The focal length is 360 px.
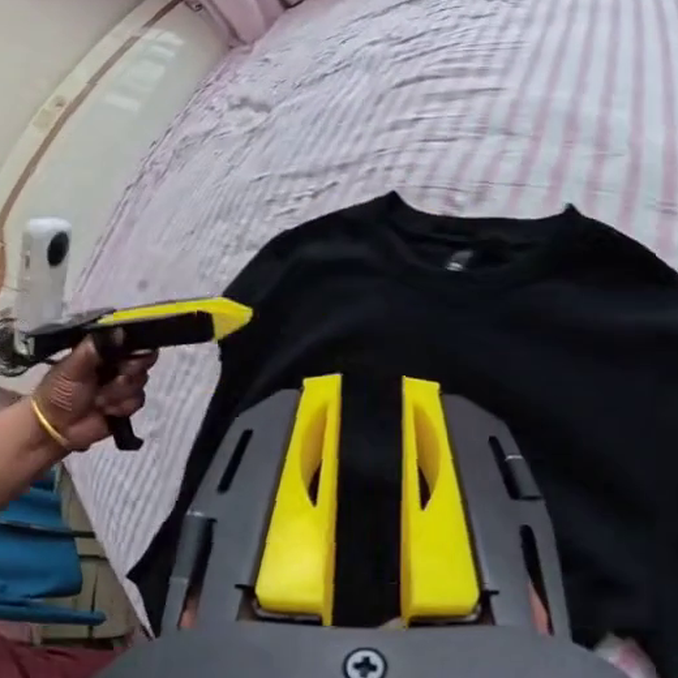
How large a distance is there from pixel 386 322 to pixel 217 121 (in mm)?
1195

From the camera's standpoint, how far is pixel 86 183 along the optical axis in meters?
1.40

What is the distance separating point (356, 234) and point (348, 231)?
15 millimetres

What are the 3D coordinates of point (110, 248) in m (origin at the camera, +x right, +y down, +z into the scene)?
(-0.968, -0.401, 1.370)

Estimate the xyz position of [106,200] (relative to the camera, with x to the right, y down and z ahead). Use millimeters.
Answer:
(-1093, -670, 1476)

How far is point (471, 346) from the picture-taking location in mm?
319

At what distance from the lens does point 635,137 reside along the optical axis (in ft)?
0.96

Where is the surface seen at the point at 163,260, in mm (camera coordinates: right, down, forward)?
(-471, -218, 918)

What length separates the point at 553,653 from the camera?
0.120 ft

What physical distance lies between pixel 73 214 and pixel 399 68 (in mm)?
1535

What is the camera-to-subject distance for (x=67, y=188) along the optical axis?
134.5 cm

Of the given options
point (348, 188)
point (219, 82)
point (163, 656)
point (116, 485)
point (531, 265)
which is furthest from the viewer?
point (219, 82)

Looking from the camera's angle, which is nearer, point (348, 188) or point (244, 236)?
point (348, 188)

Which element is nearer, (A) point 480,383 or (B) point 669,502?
(B) point 669,502

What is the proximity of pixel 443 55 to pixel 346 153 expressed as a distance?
267 mm

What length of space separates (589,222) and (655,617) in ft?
1.10

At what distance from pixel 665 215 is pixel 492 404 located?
25.7 cm

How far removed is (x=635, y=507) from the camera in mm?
188

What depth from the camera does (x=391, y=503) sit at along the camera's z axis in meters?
0.30

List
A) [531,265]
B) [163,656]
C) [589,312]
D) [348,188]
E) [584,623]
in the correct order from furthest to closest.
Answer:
[348,188], [531,265], [589,312], [584,623], [163,656]

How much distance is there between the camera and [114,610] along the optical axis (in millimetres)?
1413

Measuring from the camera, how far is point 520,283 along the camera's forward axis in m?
0.31

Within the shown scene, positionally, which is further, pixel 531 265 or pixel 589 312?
pixel 531 265
